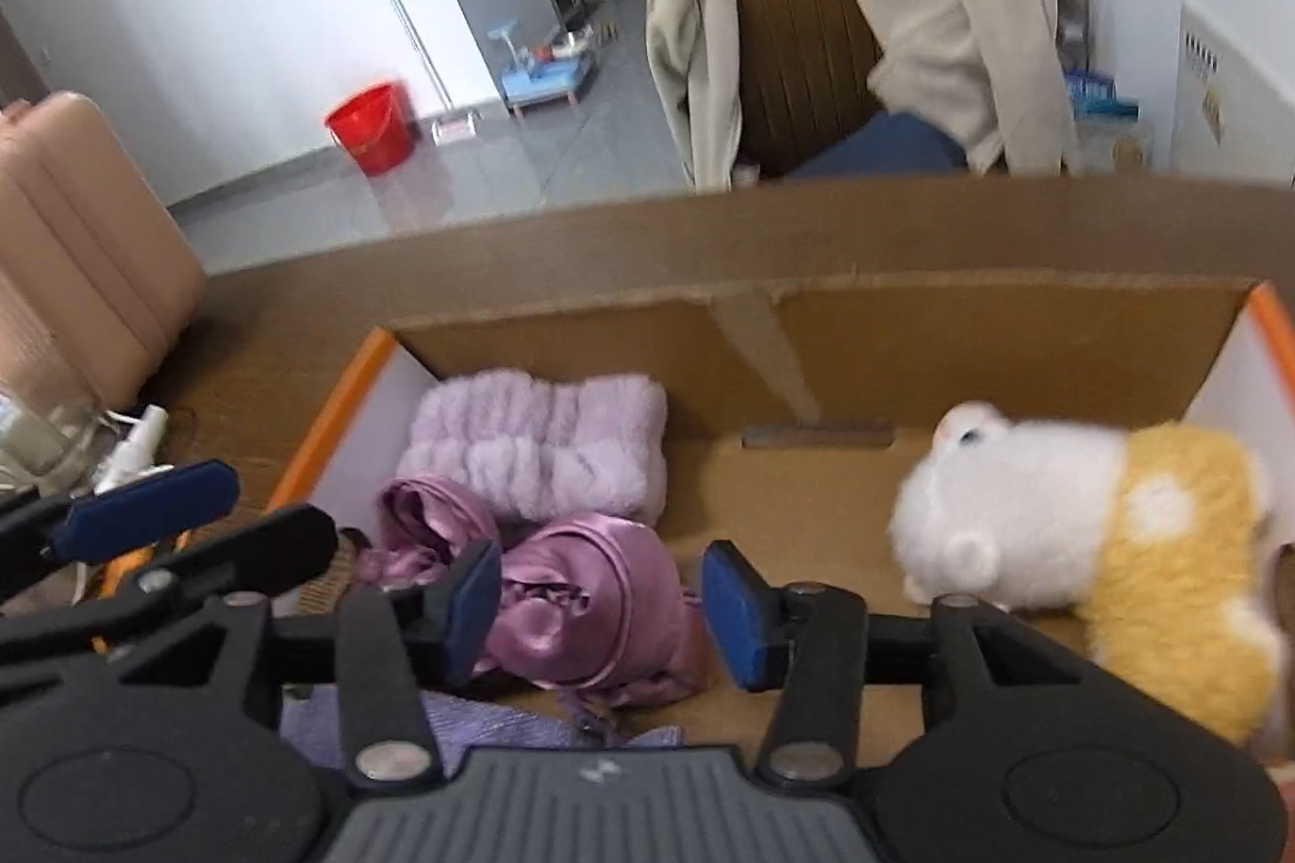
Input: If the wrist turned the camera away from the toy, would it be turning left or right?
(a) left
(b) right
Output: (a)
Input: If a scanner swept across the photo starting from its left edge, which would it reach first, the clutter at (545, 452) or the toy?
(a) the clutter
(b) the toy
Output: (a)
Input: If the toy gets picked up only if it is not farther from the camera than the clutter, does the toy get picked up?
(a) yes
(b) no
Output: (a)
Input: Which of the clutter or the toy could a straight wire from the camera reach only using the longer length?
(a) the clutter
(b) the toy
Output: (a)
